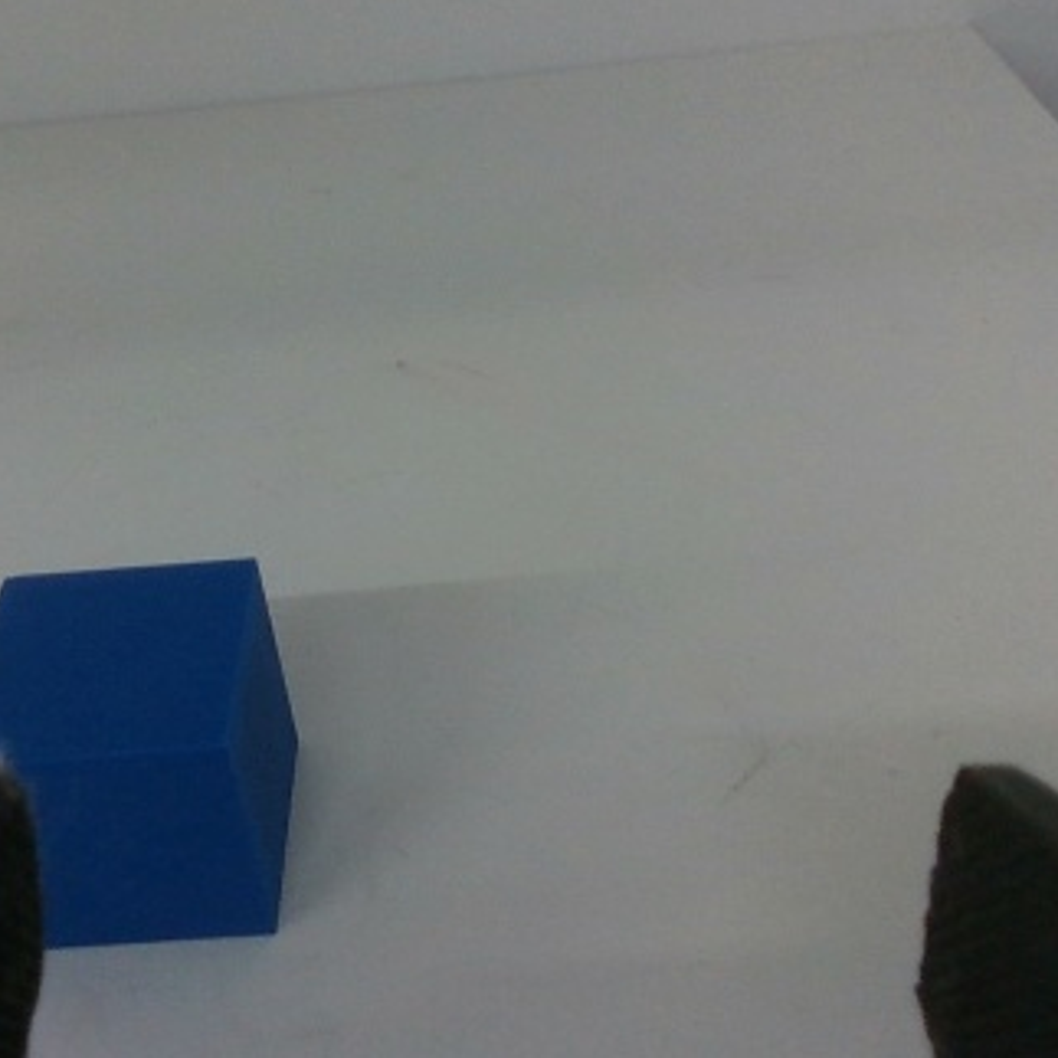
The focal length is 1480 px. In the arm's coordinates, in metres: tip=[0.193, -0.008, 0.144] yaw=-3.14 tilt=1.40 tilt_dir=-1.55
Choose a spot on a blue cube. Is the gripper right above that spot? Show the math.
Blue cube: at (122, 699)
Where the gripper would land: below the image
Error right in the image ~ -0.065 m
Error up in the image ~ 0.116 m
Image right, in the arm's axes = (cos(yaw), sin(yaw)) = (cos(-3.14), sin(-3.14)) = (-1.000, -0.002)
Image up, in the arm's axes = (-sin(yaw), cos(yaw)) = (0.002, -1.000)
Move = error right * image right + error up * image up = -0.065 * (-1.000, -0.002) + 0.116 * (0.002, -1.000) = (0.065, -0.116) m
Goal = tip + move = (0.193, -0.008) + (0.065, -0.116) = (0.258, -0.124) m
Length of the move = sqrt(0.065**2 + (-0.116)**2) = 0.133 m
Lined up (within 0.02 m)? 0.133 >= 0.02, so no
